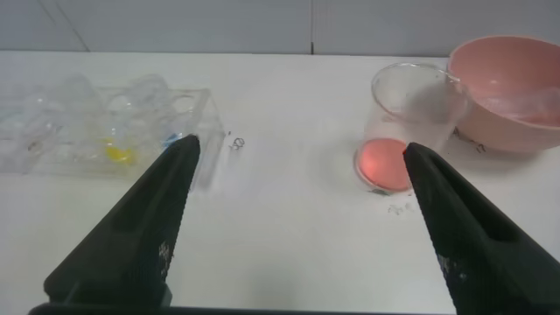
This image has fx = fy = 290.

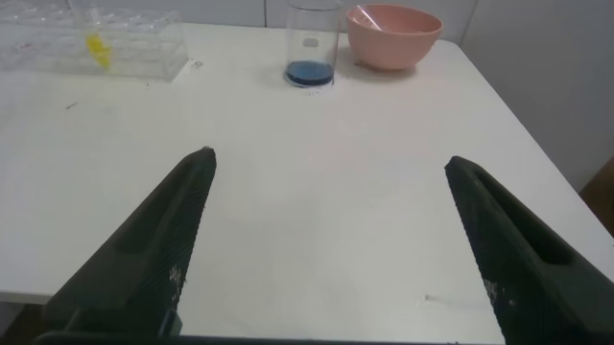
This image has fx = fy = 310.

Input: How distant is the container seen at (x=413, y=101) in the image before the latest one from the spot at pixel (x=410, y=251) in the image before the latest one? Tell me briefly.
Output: approx 141mm
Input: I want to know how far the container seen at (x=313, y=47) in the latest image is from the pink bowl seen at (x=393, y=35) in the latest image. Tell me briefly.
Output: Around 113mm, point to point.
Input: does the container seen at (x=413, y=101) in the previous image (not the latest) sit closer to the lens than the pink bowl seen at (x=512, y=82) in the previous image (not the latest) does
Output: yes
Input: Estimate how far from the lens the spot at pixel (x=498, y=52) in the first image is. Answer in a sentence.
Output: It's roughly 336mm from the lens.
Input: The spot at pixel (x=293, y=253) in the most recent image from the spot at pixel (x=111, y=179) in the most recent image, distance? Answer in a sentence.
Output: I'd say 192mm.
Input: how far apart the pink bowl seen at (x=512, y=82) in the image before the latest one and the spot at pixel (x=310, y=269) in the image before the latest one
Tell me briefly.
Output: About 331mm, straight-line.
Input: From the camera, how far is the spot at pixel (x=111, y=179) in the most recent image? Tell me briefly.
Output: Maybe 298mm.
